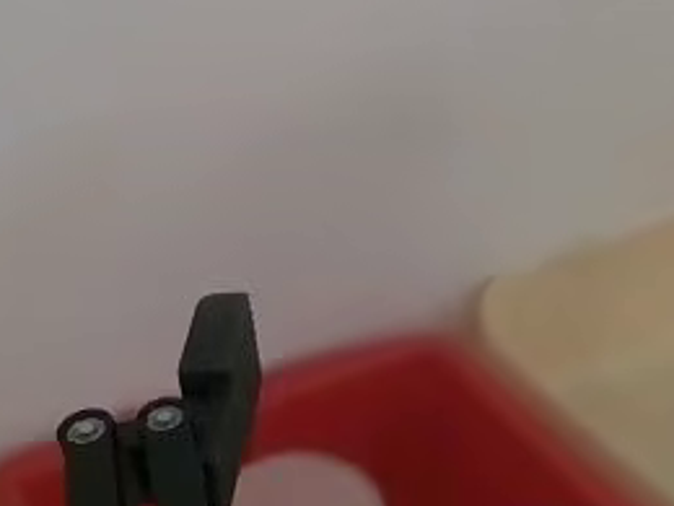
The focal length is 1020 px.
When you look at this photo, can you tell me which of the two, point <426, 419> or point <226, 364>, is positioned farther away from the camera that took it?
Answer:
Between point <226, 364> and point <426, 419>, the one that lies farther from the camera is point <426, 419>.
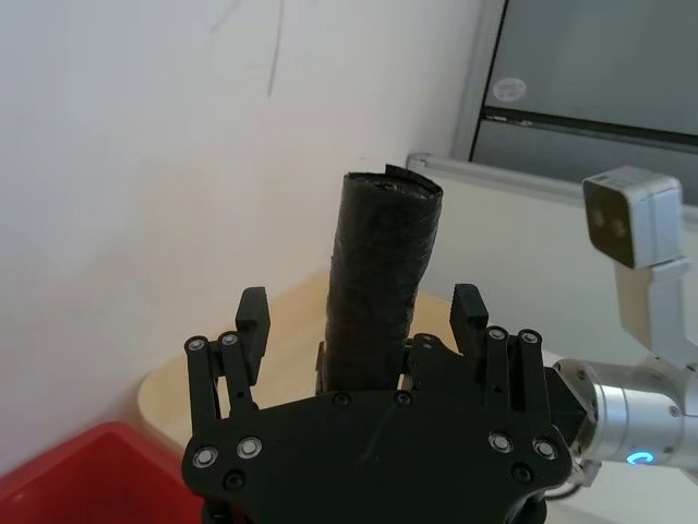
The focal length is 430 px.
When you look at this photo, can you tell me which of the two, point <286, 457> or point <45, 16>, is positioned farther away from the camera that took it?
Answer:
Between point <45, 16> and point <286, 457>, the one that lies farther from the camera is point <45, 16>.
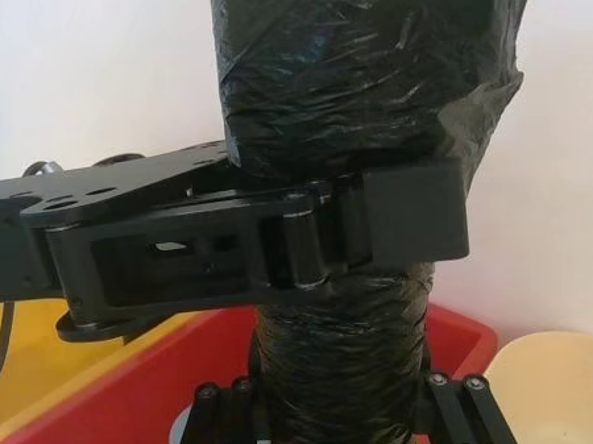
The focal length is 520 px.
When you look at this photo, can you tell me which of the two, point <256, 413> or point <381, 153>, is positioned farther away from the camera that took it?
Answer:
Between point <381, 153> and point <256, 413>, the one that lies farther from the camera is point <256, 413>.
